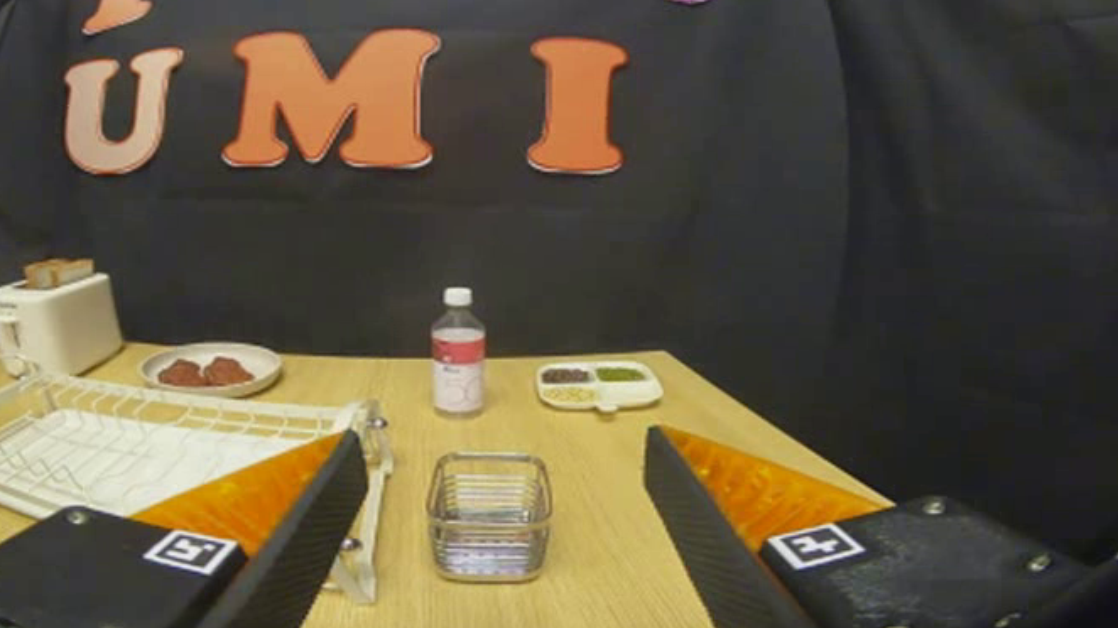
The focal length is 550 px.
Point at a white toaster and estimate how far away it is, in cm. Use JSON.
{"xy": [58, 326], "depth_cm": 57.1}
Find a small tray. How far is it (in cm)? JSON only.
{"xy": [576, 394], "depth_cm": 63.6}
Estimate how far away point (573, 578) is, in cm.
31.2
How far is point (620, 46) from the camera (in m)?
0.804
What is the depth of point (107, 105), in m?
0.809
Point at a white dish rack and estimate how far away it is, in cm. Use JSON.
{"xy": [65, 441], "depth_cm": 43.0}
